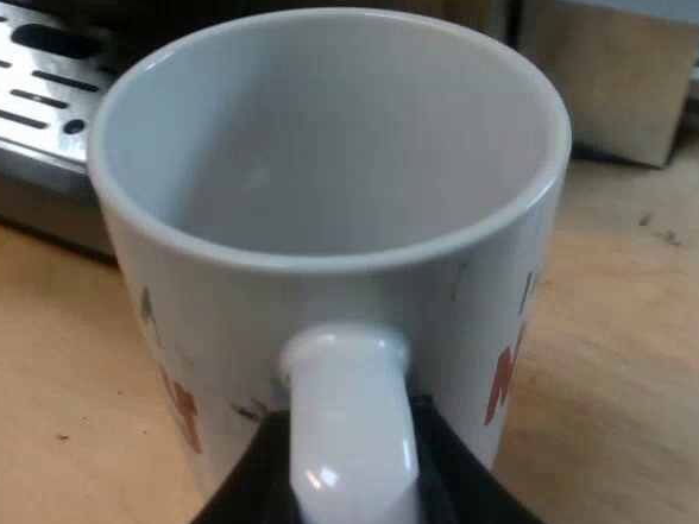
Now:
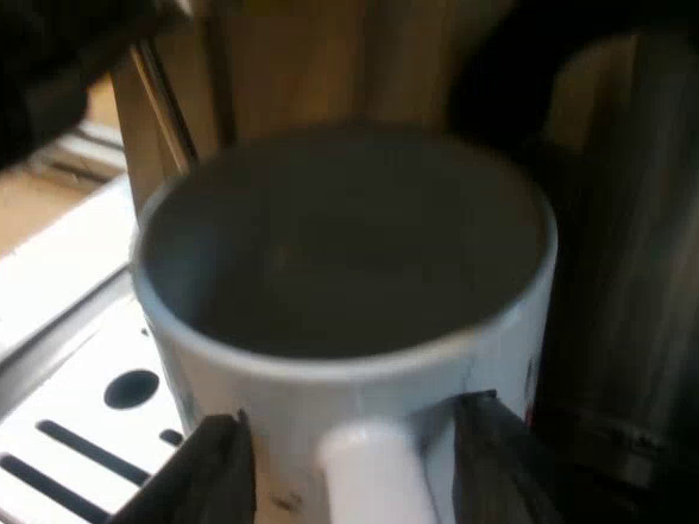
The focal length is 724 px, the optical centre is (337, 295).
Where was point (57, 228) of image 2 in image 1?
out of view
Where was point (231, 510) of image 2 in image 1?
on the gripper
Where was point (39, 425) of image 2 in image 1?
out of view
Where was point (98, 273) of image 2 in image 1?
out of view
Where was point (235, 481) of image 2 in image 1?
on the gripper
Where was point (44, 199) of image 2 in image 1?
out of view
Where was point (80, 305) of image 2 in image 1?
out of view
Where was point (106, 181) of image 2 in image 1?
out of view
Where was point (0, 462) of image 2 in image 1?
out of view
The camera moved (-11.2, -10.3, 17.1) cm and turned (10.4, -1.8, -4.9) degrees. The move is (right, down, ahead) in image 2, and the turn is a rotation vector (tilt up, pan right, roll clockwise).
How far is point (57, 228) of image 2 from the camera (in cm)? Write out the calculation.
In image 1: out of view, so can't triangulate
Depth ~ 31.9 cm
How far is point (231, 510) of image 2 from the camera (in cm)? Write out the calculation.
In image 1: it moves with the camera, so can't triangulate
Depth ~ 10.8 cm
